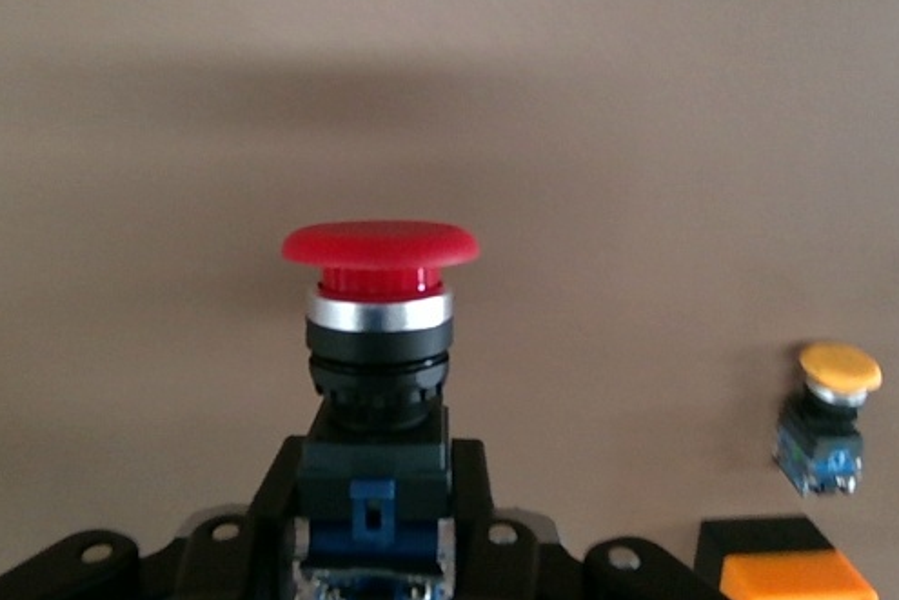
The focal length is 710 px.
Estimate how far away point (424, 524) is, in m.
0.128
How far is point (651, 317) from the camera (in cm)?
38.1
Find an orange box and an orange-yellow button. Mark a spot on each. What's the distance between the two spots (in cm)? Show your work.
Orange box: at (792, 588), depth ≈ 37.8 cm
Orange-yellow button: at (829, 415), depth ≈ 37.8 cm
Offset in the image plane ≈ 9.6 cm
Depth offset = 37.8 - 37.8 = 0.0 cm
Straight-line distance = √(offset in the image plane² + depth offset²) = √(9.6² + 0.0²) = 9.6 cm
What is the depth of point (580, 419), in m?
0.397
